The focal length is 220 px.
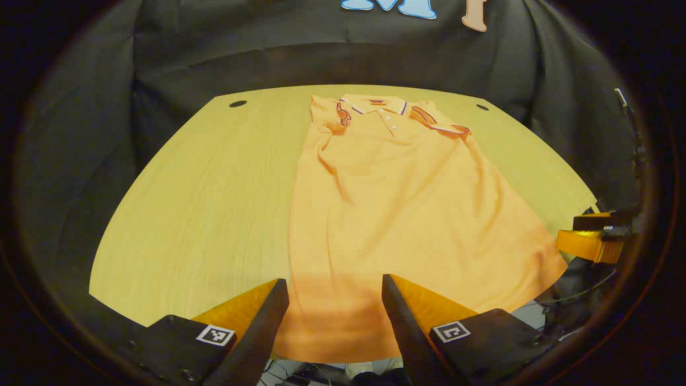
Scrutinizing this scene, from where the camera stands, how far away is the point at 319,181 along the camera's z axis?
291 millimetres

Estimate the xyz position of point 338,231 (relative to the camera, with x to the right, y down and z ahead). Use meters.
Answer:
(-0.005, 0.049, 0.234)

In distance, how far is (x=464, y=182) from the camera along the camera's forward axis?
0.985 ft

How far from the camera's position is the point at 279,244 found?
8.48 inches

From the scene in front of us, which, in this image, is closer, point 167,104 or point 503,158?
point 503,158

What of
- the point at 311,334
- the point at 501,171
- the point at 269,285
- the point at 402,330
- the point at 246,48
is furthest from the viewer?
the point at 246,48

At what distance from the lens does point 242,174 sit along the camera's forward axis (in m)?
0.295

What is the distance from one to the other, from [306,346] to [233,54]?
95.1 centimetres

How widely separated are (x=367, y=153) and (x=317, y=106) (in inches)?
9.41

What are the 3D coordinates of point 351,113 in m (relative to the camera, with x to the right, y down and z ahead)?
(0.021, -0.216, 0.473)

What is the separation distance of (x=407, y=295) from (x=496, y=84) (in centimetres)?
114.3

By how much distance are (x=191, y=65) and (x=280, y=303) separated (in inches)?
38.43

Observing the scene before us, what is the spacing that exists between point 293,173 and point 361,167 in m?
0.102

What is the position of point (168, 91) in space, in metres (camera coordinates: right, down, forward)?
(-0.765, -0.503, 0.580)

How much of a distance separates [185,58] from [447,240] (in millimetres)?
1068

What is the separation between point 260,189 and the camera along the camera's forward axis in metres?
0.274

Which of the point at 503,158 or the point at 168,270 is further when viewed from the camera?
the point at 503,158

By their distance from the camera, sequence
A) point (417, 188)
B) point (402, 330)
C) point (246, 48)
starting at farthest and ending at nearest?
point (246, 48), point (417, 188), point (402, 330)

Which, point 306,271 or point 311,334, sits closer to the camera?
point 311,334

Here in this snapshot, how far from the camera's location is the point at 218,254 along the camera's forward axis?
195 mm

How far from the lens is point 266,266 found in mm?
194

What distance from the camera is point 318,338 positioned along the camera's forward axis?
0.145m

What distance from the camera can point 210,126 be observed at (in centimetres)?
42.8
